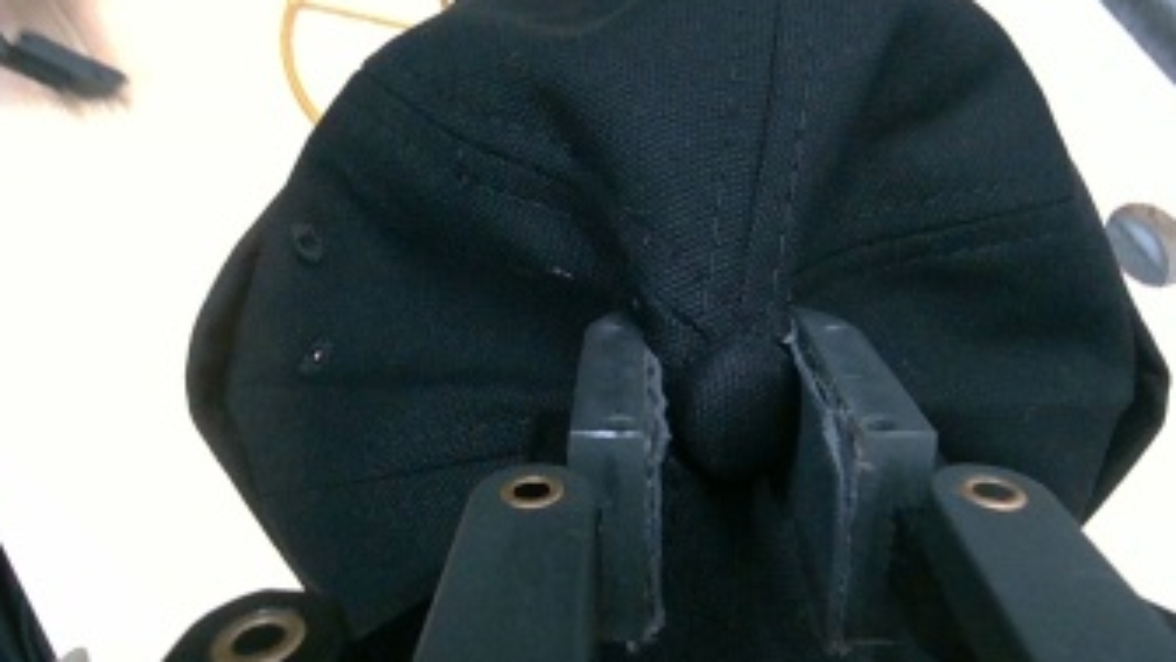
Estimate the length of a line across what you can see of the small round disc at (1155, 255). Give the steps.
Real size ≈ 4.2 cm
Opposite edges: (1132, 209), (1168, 281)
Size in the image = √((1168 − 1132)² + (281 − 209)²) = 80 px
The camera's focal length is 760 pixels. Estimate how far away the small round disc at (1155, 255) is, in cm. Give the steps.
Depth = focal length × real size / size in the image = 760 × 4.2 / 80 = 39.9 cm
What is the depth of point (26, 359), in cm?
31.0
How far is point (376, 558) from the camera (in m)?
0.116
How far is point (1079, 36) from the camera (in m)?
0.431
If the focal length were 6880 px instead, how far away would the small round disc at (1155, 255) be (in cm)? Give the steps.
Depth = focal length × real size / size in the image = 6880 × 4.2 / 80 = 361.2 cm
